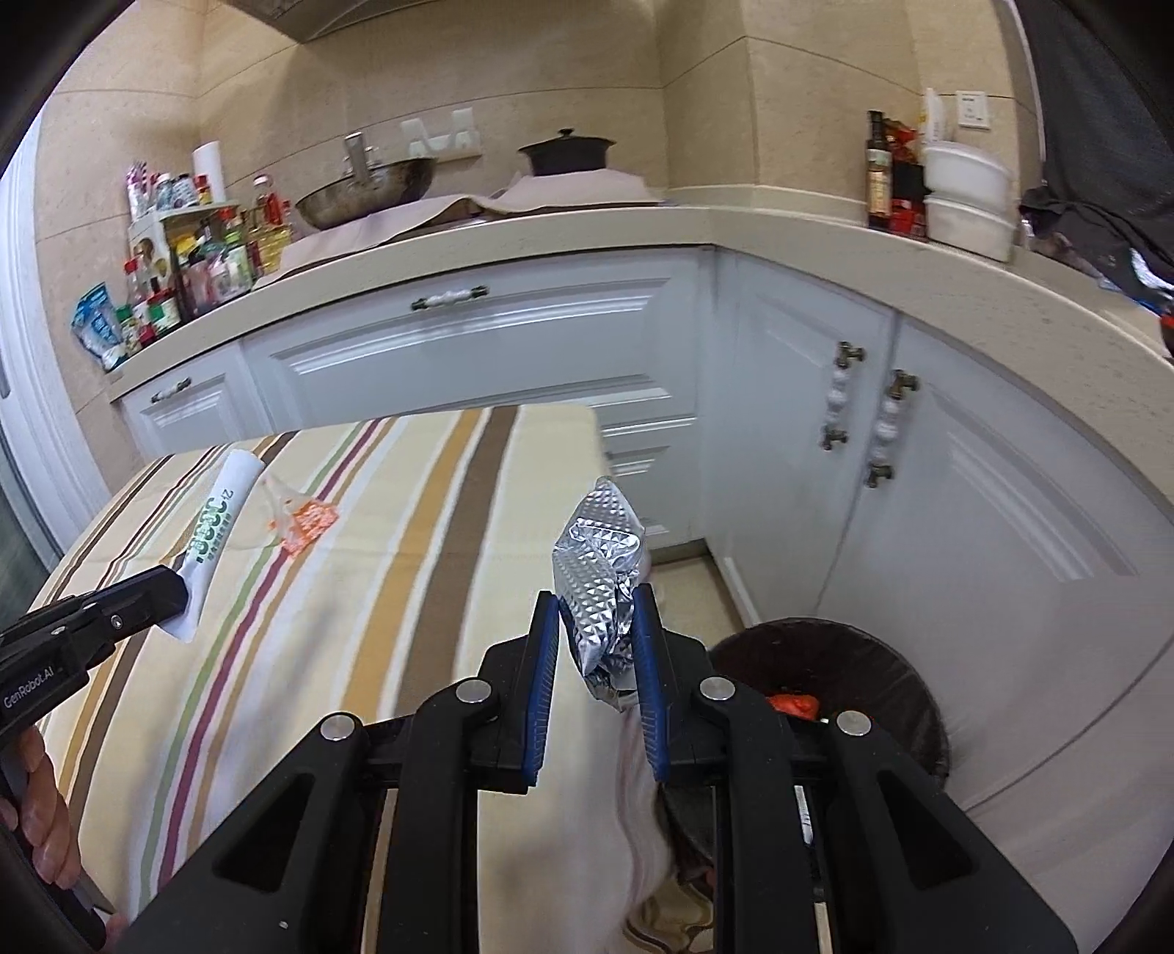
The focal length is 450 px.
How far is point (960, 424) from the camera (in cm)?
26.3
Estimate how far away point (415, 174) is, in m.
0.67
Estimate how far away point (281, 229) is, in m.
0.71
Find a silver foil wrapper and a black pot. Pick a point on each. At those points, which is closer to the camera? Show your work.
Silver foil wrapper: at (601, 558), depth ≈ 12.9 cm
Black pot: at (569, 153), depth ≈ 69.9 cm
Compare the depths: 12.9 < 69.9
Answer: silver foil wrapper
